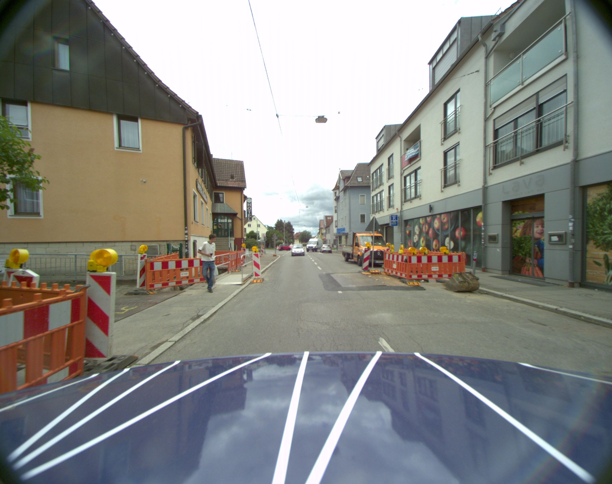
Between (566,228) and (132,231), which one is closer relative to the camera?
(566,228)

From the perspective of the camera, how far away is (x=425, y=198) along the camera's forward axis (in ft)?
48.3

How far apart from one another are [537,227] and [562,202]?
143 cm

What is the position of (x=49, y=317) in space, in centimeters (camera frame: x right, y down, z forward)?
(-275, 78, 229)

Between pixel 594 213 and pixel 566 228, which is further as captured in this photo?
pixel 566 228

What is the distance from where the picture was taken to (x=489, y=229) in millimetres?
9608

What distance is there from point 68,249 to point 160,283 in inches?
164

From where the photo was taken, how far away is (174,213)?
364 inches

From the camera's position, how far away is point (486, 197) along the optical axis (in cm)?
968

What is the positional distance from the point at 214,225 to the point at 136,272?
1205 cm

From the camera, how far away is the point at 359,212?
3488cm

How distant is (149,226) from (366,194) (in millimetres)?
31315

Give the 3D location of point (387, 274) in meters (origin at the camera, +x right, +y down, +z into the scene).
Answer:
(3.65, 1.35, 9.77)

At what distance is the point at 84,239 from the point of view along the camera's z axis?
27.2 feet

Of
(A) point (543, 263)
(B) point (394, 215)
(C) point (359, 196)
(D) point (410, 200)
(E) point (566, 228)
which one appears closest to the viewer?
(E) point (566, 228)

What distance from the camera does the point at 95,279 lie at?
24.9 ft

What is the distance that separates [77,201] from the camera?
8178mm

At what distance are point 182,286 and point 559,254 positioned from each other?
12.5m

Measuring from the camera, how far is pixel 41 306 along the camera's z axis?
2435 millimetres

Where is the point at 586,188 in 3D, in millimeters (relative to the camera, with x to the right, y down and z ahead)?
(8119, -1612, 6238)

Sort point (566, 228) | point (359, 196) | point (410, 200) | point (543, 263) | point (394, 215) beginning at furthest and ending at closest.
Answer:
point (359, 196)
point (394, 215)
point (410, 200)
point (543, 263)
point (566, 228)

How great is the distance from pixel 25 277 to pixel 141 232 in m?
3.46

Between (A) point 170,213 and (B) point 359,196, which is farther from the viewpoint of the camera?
(B) point 359,196
